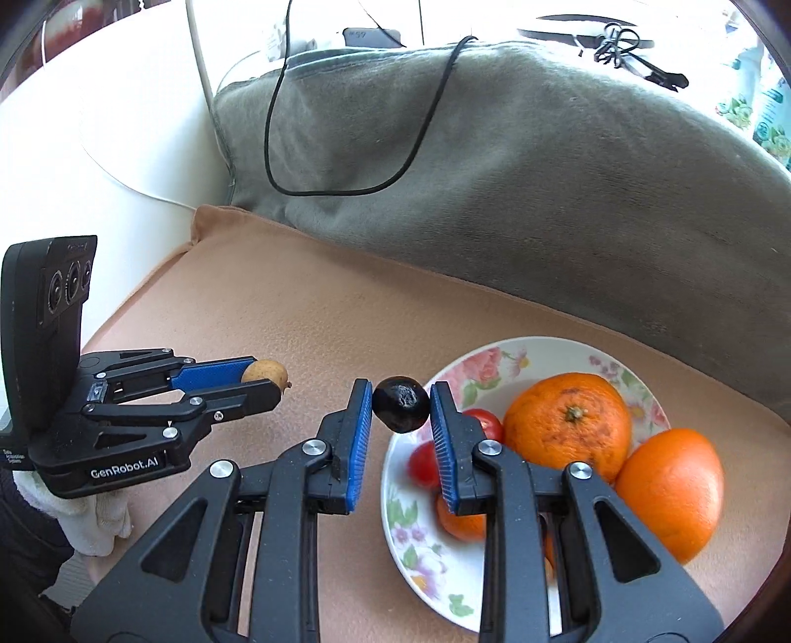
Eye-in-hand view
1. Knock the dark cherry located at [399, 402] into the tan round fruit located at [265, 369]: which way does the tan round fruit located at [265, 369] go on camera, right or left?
left
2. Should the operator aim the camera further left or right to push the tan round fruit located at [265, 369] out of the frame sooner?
right
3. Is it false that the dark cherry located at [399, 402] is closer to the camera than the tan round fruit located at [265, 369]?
no
